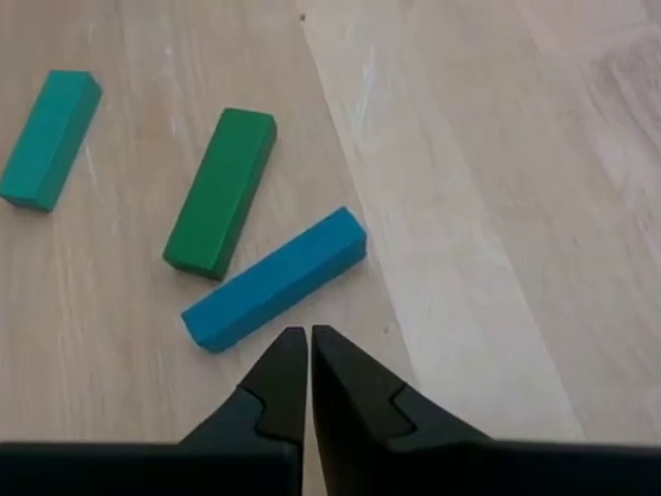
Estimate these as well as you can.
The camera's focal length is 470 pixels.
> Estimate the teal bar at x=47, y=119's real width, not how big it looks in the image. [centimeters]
2.8 cm.
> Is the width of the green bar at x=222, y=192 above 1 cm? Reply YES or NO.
YES.
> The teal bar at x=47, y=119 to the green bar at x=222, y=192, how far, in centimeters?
10.2 cm.
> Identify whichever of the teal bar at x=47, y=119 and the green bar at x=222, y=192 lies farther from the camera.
The teal bar.
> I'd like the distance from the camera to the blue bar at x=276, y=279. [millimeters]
169 mm.
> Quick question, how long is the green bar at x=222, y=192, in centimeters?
7.6 cm.
